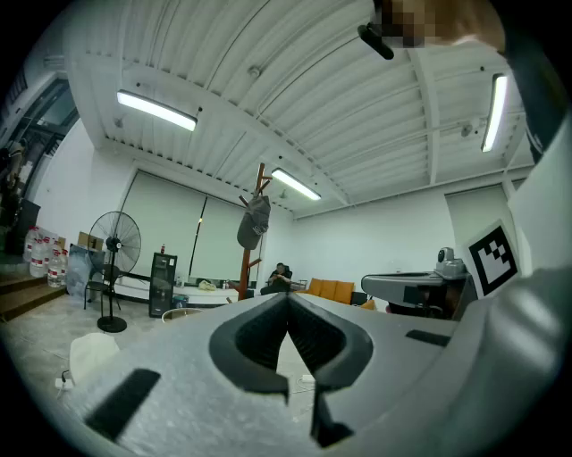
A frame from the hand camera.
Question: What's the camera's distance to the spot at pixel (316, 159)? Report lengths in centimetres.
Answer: 219.1 cm.

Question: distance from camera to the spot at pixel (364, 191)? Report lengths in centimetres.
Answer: 295.7 cm.

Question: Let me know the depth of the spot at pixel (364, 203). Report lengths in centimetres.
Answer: 310.3 cm.

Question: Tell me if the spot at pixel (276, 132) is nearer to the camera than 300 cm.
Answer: Yes.

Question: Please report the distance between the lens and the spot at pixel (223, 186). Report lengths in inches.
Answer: 123.3 in.

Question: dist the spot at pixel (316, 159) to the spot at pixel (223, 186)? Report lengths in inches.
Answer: 91.1 in.

